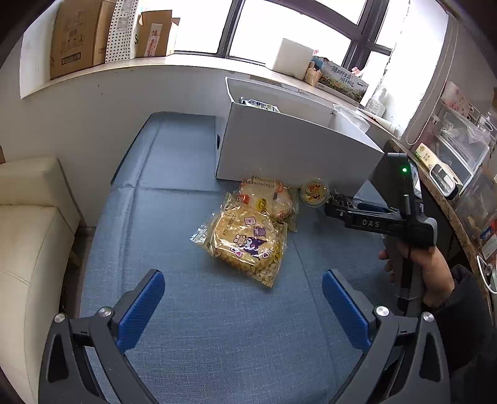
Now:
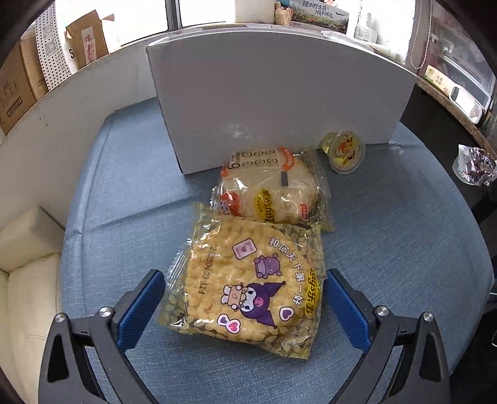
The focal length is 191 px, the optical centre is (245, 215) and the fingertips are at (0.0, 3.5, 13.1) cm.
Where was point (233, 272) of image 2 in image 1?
[242, 229]
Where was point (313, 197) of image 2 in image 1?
[288, 210]
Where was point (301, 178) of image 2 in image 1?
[284, 199]
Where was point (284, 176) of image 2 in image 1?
[275, 195]
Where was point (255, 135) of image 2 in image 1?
[265, 169]
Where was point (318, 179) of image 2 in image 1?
[294, 203]
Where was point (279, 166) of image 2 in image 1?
[274, 189]
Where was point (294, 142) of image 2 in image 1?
[285, 180]
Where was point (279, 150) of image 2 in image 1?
[276, 181]
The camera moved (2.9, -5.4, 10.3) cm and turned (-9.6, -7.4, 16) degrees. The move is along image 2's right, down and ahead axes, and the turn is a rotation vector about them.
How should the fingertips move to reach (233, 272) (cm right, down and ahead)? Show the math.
Same point in image 1: (242, 229)
Lens distortion: small
Without the rotation = (242, 229) rotated by (9.6, 7.4, -16) degrees = (266, 194)
Parallax in y = 194 − 272 = -78 px
Pixels from centre = 194 − 215 = -21 px
Depth = (focal length × move down − pixels from centre × move ahead) ÷ parallax = (191 × (-5.4) − (-21) × 10.3) ÷ (-78) = (-1031.4 − (-216.3)) ÷ (-78) = -815.1 ÷ (-78) = 10.5 cm
Right of the camera = (x − centre x) × depth ÷ focal length = (233 − 245) × 10.5 ÷ 191 = -0.7 cm
Down from the camera = (y − centre y) × depth ÷ focal length = (272 − 215) × 10.5 ÷ 191 = 3.1 cm
Offset = (right, down, depth) − fingertips = (-0.7, 3.1, 10.5) − (0.0, 3.5, 13.1) = (-0.7, -0.4, -2.6) cm
Between the fingers? yes
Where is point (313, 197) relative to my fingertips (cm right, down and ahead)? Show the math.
Same point in image 1: (288, 210)
Lens distortion: small
Without the rotation = (288, 210) rotated by (9.6, 7.4, -16) degrees = (308, 161)
Parallax in y = 161 − 197 = -36 px
Pixels from centre = 161 − 215 = -54 px
Depth = (focal length × move down − pixels from centre × move ahead) ÷ parallax = (191 × (-5.4) − (-54) × 10.3) ÷ (-36) = (-1031.4 − (-556.2)) ÷ (-36) = -475.2 ÷ (-36) = 13.2 cm
Right of the camera ≈ 4.9 cm
Down from the camera ≈ -1.3 cm
Offset = (right, down, depth) − fingertips = (4.9, -1.3, 13.2) − (0.0, 3.5, 13.1) = (4.9, -4.8, 0.1) cm
Between the fingers? no
